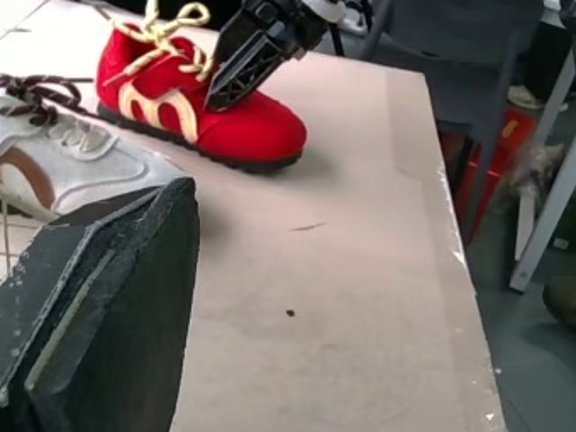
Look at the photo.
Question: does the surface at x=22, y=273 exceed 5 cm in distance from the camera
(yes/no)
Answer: Yes

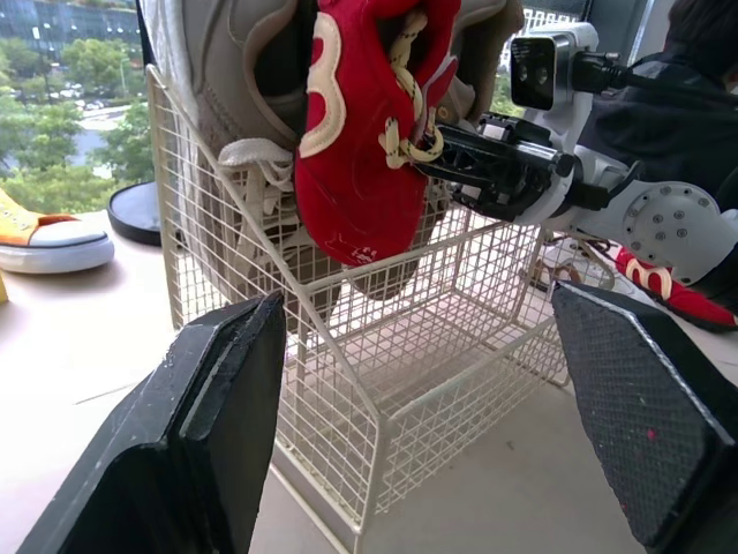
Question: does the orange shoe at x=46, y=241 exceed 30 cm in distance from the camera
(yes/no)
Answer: Yes

